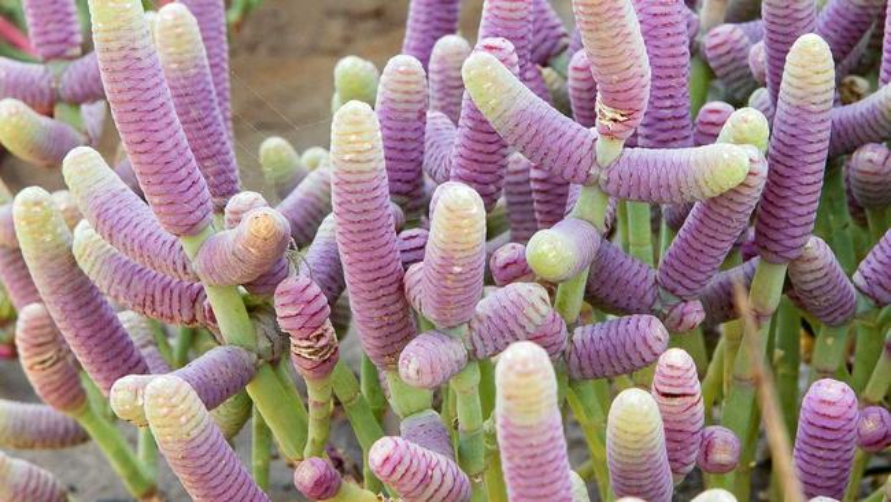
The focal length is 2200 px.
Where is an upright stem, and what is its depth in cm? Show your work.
Position in the image: (117, 453)
Endpoints: (82, 409), (150, 494)
Size in the image = √((150 − 82)² + (494 − 409)²) = 109 px
True size ≈ 1.6 cm
Depth = focal length × true size ÷ size in the image = 2200 × 1.6 ÷ 109 = 32.3 cm
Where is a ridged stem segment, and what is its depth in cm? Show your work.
Position in the image: (368, 233)
Endpoints: (348, 104), (387, 365)
Size in the image = √((387 − 348)² + (365 − 104)²) = 264 px
True size ≈ 3.0 cm
Depth = focal length × true size ÷ size in the image = 2200 × 3.0 ÷ 264 = 25.0 cm
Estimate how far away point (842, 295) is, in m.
0.291
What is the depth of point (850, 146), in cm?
30.2
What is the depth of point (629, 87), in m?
0.255
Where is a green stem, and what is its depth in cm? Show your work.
Position in the image: (788, 362)
Endpoints: (787, 298), (791, 439)
Size in the image = √((791 − 787)² + (439 − 298)²) = 141 px
True size ≈ 2.2 cm
Depth = focal length × true size ÷ size in the image = 2200 × 2.2 ÷ 141 = 34.3 cm
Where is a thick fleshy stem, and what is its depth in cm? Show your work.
Position in the image: (71, 291)
Endpoints: (19, 192), (118, 376)
Size in the image = √((118 − 19)² + (376 − 192)²) = 209 px
True size ≈ 2.7 cm
Depth = focal length × true size ÷ size in the image = 2200 × 2.7 ÷ 209 = 28.4 cm
